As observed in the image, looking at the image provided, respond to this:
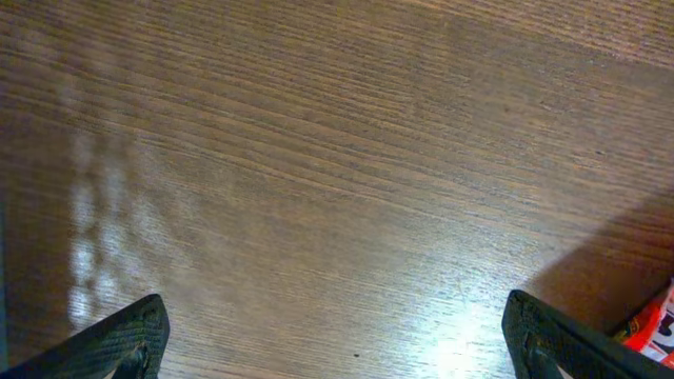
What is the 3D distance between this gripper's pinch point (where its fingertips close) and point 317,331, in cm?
14.4

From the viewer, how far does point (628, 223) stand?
0.20 meters

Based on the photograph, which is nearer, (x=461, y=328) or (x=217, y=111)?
(x=217, y=111)

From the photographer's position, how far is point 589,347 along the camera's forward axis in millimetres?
64

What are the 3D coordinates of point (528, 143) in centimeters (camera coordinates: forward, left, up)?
(18.6, -10.4, 2.6)

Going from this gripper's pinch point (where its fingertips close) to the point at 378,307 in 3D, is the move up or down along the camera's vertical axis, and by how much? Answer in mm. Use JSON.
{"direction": "down", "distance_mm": 42}

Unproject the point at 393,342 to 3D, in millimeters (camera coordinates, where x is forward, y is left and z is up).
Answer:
(226, -37, -101)

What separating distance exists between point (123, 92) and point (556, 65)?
0.755 feet

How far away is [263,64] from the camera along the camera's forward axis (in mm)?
179

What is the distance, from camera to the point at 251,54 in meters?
0.18

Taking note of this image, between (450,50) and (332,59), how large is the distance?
6.0 cm

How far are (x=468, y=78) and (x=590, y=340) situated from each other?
0.470 feet

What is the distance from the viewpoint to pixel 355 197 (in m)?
0.20

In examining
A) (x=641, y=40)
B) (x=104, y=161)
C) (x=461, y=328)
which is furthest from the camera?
(x=461, y=328)

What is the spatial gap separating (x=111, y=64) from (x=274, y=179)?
0.11 metres

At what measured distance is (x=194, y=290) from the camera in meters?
0.22

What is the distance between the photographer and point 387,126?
0.610 ft

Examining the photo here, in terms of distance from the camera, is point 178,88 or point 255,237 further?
point 255,237

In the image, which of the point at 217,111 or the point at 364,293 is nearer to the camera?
the point at 217,111

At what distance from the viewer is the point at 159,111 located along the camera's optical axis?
7.40 inches

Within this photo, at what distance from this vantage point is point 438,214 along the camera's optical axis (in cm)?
20.0

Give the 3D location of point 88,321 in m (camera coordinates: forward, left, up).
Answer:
(0.231, 0.170, -0.089)

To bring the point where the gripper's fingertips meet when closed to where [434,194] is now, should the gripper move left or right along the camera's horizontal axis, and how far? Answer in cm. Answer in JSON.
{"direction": "right", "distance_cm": 5.6}

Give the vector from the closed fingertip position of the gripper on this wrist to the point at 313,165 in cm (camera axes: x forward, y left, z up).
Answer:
(9.8, 1.3, 4.8)

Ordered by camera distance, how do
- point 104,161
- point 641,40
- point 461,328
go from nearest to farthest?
point 641,40 → point 104,161 → point 461,328

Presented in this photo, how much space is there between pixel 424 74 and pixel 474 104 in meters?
0.03

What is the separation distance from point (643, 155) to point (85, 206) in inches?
12.73
